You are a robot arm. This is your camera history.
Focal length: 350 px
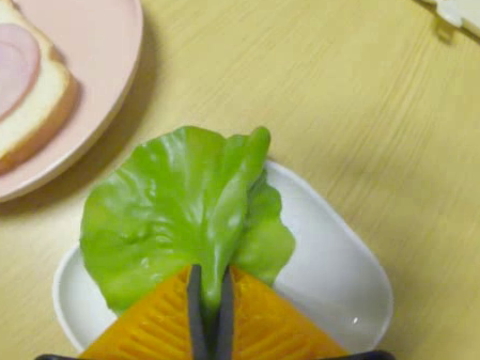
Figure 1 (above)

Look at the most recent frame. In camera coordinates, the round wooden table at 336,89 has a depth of 20.1 cm.
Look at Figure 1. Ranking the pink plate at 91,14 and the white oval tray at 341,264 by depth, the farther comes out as the pink plate.
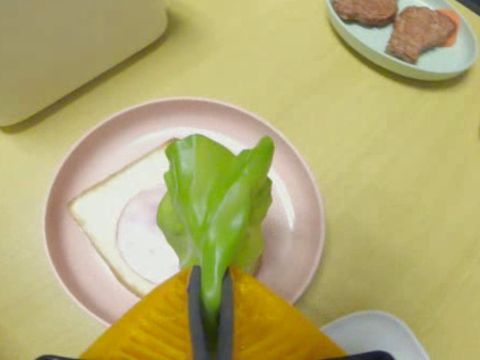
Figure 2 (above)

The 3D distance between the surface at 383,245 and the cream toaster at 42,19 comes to 33.5 cm.
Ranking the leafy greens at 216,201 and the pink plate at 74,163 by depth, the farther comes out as the pink plate.
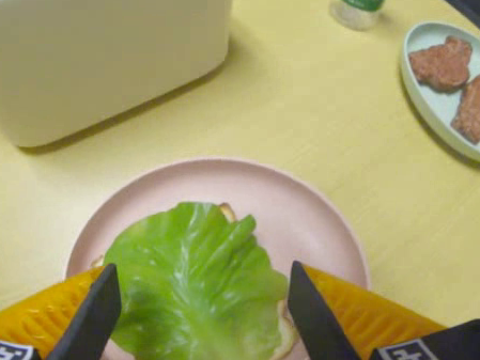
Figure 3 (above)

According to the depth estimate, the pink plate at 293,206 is 24.3 cm from the camera.
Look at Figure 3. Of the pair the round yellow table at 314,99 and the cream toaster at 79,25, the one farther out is the round yellow table.
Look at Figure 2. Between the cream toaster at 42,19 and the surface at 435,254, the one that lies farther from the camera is the surface at 435,254.
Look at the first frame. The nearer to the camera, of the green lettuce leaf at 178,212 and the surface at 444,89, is the green lettuce leaf at 178,212.
